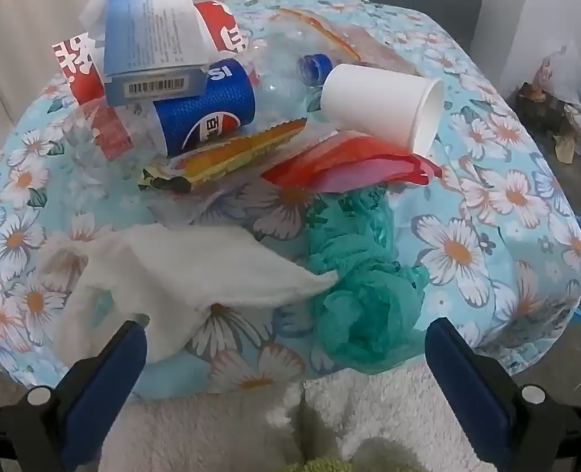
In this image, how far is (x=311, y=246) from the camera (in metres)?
0.18

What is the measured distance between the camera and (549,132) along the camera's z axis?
1.13 meters

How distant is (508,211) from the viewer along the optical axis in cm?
25.7

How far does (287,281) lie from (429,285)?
0.11 meters

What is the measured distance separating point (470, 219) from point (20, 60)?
5.272 feet

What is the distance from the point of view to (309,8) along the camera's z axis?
0.49 metres

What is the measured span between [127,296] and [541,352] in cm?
47.6

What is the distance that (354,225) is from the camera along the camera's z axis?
176 millimetres

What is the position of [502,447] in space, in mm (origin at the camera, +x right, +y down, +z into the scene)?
(46, 46, 54)

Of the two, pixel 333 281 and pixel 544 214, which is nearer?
pixel 333 281

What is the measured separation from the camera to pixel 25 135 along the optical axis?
0.31 m

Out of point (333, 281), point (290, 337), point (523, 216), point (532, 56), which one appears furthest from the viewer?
point (532, 56)

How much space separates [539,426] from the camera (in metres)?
0.05

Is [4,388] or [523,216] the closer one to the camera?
[523,216]

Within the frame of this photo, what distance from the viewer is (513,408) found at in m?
0.06

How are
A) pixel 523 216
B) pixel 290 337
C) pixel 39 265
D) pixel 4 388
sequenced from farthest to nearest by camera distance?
1. pixel 4 388
2. pixel 523 216
3. pixel 39 265
4. pixel 290 337

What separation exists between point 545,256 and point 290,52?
0.30 m

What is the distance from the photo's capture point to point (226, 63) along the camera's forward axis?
0.25m

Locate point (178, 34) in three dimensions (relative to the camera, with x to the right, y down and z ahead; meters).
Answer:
(-0.080, -0.144, 0.211)

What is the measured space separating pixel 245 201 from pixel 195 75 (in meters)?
0.10

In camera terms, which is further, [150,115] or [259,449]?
[150,115]

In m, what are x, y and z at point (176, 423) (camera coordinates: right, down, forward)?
(-0.073, 0.122, 0.194)

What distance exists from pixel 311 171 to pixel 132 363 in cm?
13.8
